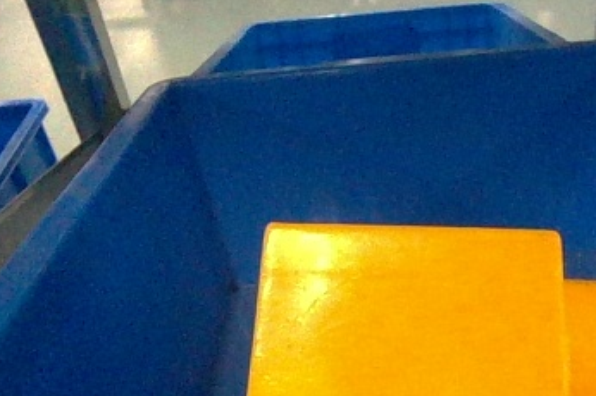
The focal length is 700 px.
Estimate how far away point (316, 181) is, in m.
0.528
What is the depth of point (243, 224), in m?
0.543
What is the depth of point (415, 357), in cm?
7.4
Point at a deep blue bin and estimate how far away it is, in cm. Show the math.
Position in the image: (357, 37)
Endpoints: (217, 50), (533, 22)
Span in pixels = √((533 - 217)² + (50 - 22)²) = 317 px
True span ≈ 34.9 cm
Distance = focal length · true span / span in pixels = 700 · 34.9 / 317 = 77.1 cm
